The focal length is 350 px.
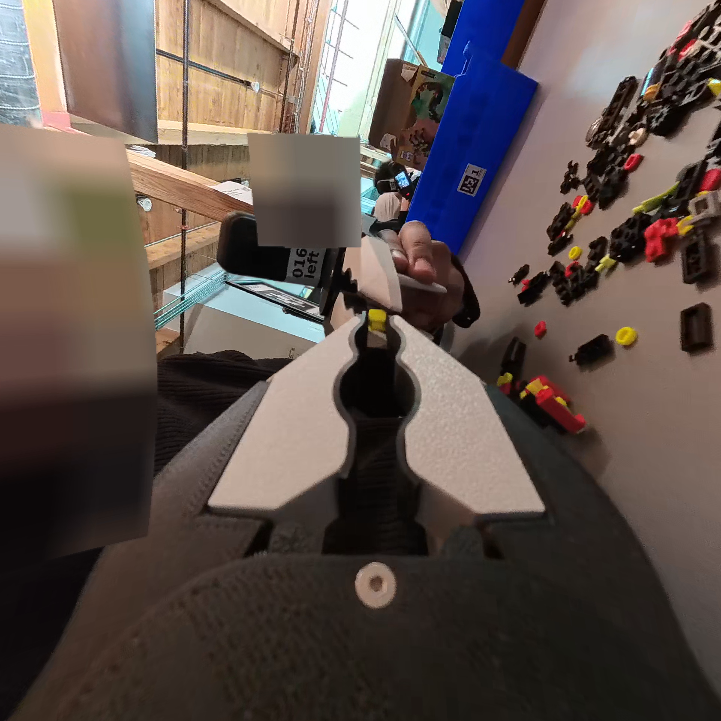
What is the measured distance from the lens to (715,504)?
9.4 cm

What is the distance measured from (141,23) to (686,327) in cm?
281.8

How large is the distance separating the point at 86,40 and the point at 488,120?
8.633ft

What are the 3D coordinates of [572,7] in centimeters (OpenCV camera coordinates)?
(25.3, -42.2, 38.3)

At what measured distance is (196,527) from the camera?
64mm

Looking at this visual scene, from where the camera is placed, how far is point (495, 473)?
2.76 inches

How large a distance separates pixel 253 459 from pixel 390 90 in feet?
2.32

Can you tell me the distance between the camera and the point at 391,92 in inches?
22.82

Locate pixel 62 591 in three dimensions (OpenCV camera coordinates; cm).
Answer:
(-18.3, 14.2, 22.9)

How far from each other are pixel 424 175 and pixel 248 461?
1.748 feet

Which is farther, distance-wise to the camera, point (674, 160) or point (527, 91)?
point (527, 91)

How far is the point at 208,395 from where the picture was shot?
15.27 inches

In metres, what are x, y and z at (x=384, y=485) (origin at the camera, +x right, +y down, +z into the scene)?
(0.020, 0.103, 0.291)

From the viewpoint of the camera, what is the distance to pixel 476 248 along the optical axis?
0.46 meters

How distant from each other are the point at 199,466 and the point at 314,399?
0.03 metres

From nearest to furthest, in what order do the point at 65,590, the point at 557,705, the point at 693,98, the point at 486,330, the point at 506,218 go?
the point at 557,705 → the point at 693,98 → the point at 65,590 → the point at 486,330 → the point at 506,218

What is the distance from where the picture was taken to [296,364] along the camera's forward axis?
10.3 centimetres

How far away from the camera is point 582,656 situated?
4.3 cm

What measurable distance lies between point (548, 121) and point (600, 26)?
7.5 centimetres

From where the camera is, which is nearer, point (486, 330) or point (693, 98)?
point (693, 98)

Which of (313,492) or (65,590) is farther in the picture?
(65,590)

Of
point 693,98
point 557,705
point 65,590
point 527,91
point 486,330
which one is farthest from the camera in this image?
point 527,91

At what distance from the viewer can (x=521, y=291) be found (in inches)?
10.70
